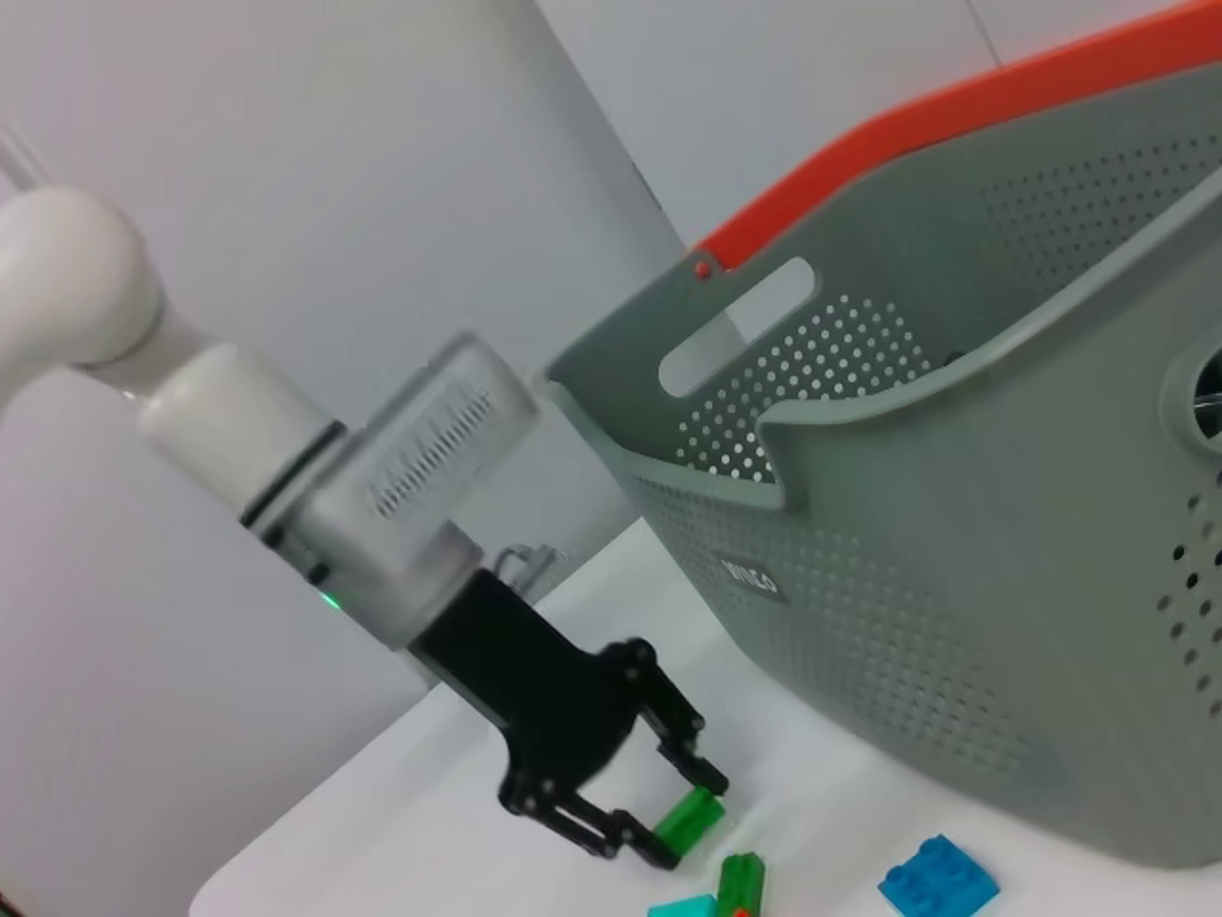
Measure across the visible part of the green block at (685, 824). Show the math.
Actual span ≈ 3.0 cm
Opposite edges: (667, 845), (713, 794)
Span in pixels = √((713 - 667)² + (845 - 794)²) = 69 px
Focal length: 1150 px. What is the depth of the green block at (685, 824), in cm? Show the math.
Depth = focal length × actual span / span in pixels = 1150 × 3.0 / 69 = 50.0 cm
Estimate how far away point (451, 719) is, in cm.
78.2
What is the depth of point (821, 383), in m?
0.668
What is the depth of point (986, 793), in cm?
42.4
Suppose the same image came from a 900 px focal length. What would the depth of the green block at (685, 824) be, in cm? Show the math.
Depth = focal length × actual span / span in pixels = 900 × 3.0 / 69 = 39.1 cm
